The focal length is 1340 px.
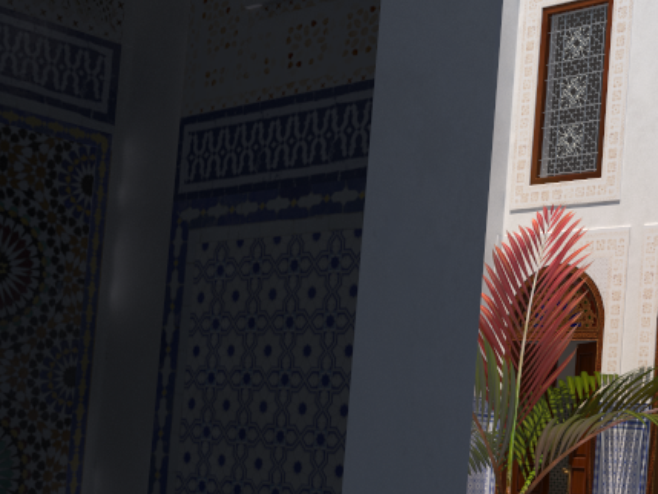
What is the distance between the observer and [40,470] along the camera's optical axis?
1557 millimetres

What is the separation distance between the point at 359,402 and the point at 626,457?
5659 millimetres

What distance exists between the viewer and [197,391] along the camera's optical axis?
146 centimetres

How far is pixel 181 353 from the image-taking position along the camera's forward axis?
1.49m

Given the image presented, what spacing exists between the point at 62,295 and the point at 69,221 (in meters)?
0.09

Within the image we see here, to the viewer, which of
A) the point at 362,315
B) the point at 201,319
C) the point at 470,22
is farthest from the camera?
the point at 201,319

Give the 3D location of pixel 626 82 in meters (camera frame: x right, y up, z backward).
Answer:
(1.52, 0.84, -6.88)

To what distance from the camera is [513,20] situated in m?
7.48

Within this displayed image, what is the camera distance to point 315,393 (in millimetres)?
1316

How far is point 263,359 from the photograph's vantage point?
138cm

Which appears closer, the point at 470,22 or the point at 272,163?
the point at 470,22

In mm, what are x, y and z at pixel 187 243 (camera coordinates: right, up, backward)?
(-155, 2, -1511)

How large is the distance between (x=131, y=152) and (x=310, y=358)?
0.44m

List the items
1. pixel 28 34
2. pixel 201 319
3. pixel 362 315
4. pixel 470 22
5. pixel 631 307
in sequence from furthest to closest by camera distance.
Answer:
pixel 631 307 > pixel 28 34 > pixel 201 319 > pixel 470 22 > pixel 362 315

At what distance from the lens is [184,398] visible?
1470 mm

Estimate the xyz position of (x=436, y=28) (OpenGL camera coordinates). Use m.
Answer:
(0.09, 0.18, -1.16)

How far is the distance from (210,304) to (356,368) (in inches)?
16.6

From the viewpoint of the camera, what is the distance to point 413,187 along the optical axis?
1.13 m

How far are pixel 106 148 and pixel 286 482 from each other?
0.52 meters

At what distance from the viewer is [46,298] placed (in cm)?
158

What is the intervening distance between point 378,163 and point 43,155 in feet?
2.01

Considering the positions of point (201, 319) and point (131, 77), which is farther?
point (131, 77)

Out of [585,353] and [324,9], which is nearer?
[324,9]
